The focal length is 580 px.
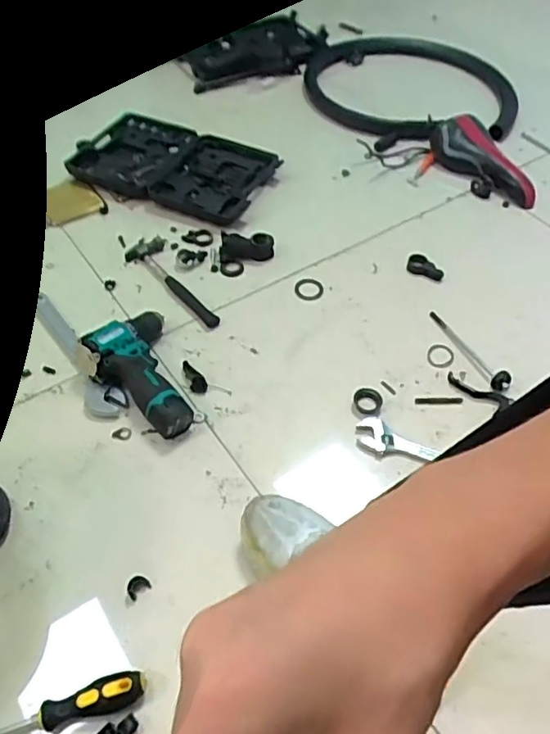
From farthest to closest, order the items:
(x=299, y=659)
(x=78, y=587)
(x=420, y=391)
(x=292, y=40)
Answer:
(x=292, y=40) > (x=420, y=391) > (x=78, y=587) > (x=299, y=659)

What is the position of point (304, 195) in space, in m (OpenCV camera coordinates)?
(0.060, -0.356, 1.199)

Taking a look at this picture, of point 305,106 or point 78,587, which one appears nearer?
point 78,587

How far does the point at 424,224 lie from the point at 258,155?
0.361 m

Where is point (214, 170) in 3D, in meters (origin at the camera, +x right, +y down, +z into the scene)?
(-0.117, -0.375, 1.107)

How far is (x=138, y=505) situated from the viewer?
759mm

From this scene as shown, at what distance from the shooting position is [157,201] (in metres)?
1.076

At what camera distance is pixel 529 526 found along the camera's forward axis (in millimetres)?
178

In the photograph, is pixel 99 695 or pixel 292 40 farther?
pixel 292 40

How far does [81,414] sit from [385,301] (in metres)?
0.531

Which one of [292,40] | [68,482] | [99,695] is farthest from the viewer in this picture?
[292,40]

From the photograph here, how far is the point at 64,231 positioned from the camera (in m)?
1.055

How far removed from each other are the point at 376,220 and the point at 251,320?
0.422 meters

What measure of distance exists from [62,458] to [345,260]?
1.951ft

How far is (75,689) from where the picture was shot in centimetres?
61.8

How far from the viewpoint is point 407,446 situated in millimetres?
815

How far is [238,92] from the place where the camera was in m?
1.349

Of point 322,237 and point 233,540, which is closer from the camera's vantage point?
point 233,540

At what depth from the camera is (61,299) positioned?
965 millimetres

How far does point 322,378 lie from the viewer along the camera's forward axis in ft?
2.932

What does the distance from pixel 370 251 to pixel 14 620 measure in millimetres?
821

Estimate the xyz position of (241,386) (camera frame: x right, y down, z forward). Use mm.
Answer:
(-51, 29, 871)

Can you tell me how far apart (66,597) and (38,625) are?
1.58 inches
